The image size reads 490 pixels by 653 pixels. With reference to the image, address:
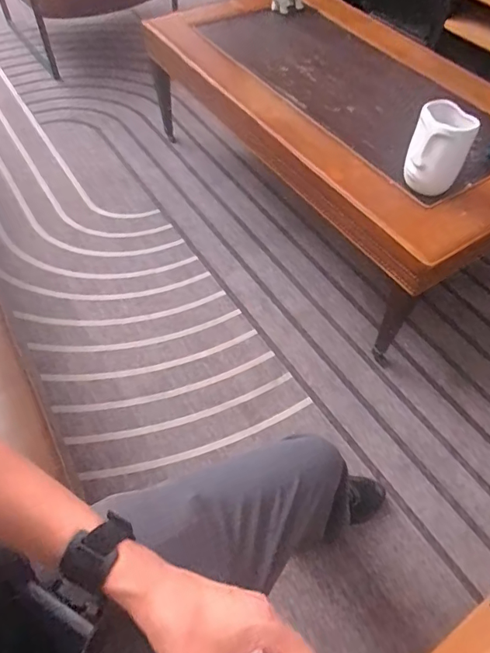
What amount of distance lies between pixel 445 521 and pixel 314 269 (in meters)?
0.879

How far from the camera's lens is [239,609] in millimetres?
330

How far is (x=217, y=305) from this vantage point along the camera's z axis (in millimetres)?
1512

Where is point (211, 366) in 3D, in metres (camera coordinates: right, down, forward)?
(-0.100, 0.121, 1.366)

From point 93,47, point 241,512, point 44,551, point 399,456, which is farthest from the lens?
point 93,47

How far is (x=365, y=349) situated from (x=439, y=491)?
45.1 cm

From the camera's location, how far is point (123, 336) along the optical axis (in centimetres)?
144.3

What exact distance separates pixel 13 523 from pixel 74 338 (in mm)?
1137

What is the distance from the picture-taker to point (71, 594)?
34.7cm

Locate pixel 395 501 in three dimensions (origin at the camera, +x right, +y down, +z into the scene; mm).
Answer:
(372, 431, 1125)

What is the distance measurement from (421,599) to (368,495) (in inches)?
9.32

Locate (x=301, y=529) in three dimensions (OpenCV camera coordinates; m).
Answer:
(0.072, 0.257, 0.579)

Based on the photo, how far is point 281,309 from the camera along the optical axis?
1445mm

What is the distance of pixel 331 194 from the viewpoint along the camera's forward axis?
1.340m

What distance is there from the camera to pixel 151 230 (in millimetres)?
1732

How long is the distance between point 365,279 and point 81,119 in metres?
1.473

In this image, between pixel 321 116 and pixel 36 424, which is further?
pixel 321 116

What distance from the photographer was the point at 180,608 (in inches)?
12.84

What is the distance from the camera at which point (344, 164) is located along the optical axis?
121.5 centimetres

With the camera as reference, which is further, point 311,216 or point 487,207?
point 311,216

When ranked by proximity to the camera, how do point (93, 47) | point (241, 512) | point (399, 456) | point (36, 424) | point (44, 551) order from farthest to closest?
1. point (93, 47)
2. point (399, 456)
3. point (36, 424)
4. point (241, 512)
5. point (44, 551)

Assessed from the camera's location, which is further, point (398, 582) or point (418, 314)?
point (418, 314)

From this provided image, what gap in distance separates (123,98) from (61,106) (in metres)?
0.416
